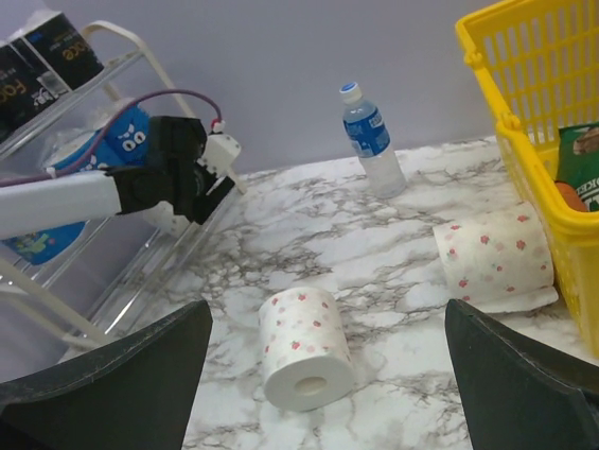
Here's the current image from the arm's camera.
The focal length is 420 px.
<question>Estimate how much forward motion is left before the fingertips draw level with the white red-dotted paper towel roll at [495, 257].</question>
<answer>21.6 cm forward.</answer>
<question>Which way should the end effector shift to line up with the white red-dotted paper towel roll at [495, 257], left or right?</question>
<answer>Right, no doubt.</answer>
